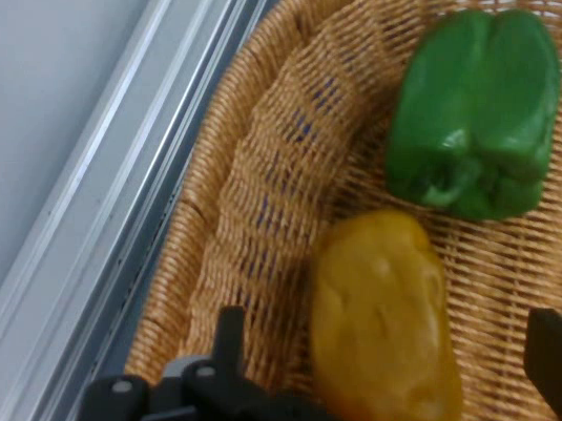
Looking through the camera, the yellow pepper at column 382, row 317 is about 236mm away.
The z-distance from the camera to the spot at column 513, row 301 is 281mm.
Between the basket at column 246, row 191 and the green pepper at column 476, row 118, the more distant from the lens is the basket.
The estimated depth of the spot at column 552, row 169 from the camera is 300mm.
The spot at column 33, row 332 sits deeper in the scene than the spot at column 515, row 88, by 127mm.
